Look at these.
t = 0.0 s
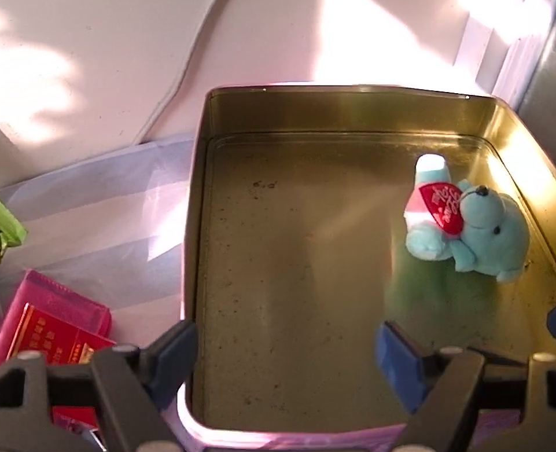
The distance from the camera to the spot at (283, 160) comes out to 410mm.
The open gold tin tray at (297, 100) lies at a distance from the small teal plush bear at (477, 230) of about 205mm.
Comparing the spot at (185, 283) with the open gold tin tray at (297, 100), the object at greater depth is the open gold tin tray at (297, 100).
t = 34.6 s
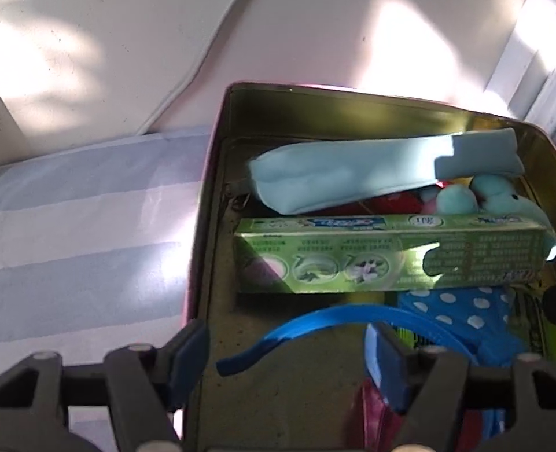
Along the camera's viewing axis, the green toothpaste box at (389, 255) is 251mm out.
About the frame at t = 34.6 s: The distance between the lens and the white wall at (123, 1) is 280mm.
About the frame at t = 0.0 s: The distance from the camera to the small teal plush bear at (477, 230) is 295mm.
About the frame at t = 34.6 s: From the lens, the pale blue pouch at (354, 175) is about 271mm away.
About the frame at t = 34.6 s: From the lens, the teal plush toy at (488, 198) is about 288mm away.
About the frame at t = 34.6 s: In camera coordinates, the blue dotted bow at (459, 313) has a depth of 233mm.
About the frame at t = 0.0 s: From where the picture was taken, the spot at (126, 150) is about 419mm away.
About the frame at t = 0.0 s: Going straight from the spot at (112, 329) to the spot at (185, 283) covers 91mm.
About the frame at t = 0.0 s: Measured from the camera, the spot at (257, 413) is 252mm away.
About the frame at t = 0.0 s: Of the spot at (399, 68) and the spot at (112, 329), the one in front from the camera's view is the spot at (112, 329).
